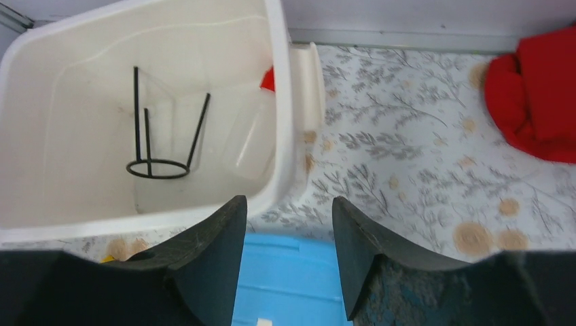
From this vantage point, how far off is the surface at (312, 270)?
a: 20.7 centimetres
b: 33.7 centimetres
b
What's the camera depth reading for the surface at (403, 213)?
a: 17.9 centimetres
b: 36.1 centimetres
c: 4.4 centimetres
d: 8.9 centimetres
b
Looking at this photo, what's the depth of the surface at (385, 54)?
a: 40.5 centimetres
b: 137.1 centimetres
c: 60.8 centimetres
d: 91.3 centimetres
a
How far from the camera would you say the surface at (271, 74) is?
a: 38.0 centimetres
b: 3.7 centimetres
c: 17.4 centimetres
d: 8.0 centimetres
a
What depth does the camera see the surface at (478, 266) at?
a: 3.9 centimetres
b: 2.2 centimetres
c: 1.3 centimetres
a
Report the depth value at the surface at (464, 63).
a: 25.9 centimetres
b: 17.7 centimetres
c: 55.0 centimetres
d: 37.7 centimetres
d
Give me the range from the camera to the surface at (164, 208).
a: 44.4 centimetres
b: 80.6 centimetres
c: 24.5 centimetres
a
